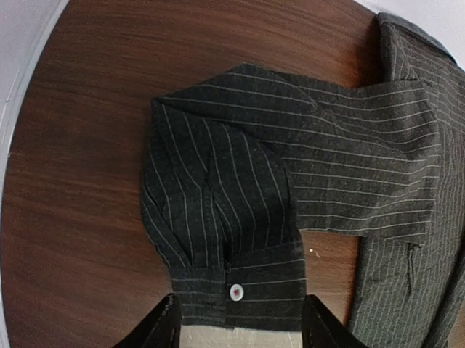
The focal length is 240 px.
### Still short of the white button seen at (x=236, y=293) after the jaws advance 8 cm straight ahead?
No.

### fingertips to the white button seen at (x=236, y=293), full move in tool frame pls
Left by 0.3 cm, down by 5.4 cm, forward by 5.3 cm.

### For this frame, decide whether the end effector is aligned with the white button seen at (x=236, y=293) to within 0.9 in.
No.

